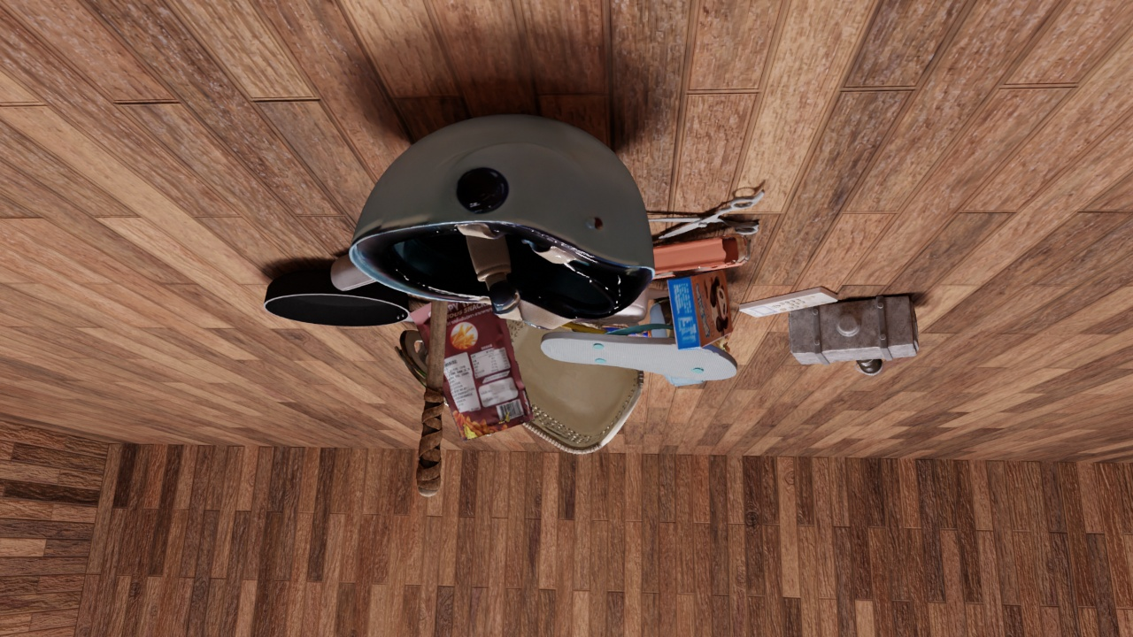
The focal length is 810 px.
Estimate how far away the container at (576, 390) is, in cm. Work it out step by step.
Opposite edges: (507, 325), (643, 384)
True size across the view ≈ 22.3 cm
Apparent size = √((643 − 507)² + (384 − 325)²) = 148 px
Depth = focal length × true size ÷ apparent size = 810 × 22.3 ÷ 148 = 122.0 cm
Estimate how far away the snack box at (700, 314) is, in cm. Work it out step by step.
Opposite edges: (694, 274), (707, 345)
True size across the view ≈ 9.1 cm
Apparent size = √((707 − 694)² + (345 − 274)²) = 72 px
Depth = focal length × true size ÷ apparent size = 810 × 9.1 ÷ 72 = 102.4 cm
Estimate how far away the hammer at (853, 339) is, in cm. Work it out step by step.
Opposite edges: (789, 343), (917, 330)
True size across the view ≈ 20.8 cm
Apparent size = √((917 − 789)² + (343 − 330)²) = 129 px
Depth = focal length × true size ÷ apparent size = 810 × 20.8 ÷ 129 = 130.6 cm
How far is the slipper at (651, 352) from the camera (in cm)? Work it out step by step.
Opposite edges: (540, 341), (737, 366)
True size across the view ≈ 26.9 cm
Apparent size = √((737 − 540)² + (366 − 341)²) = 199 px
Depth = focal length × true size ÷ apparent size = 810 × 26.9 ÷ 199 = 109.5 cm
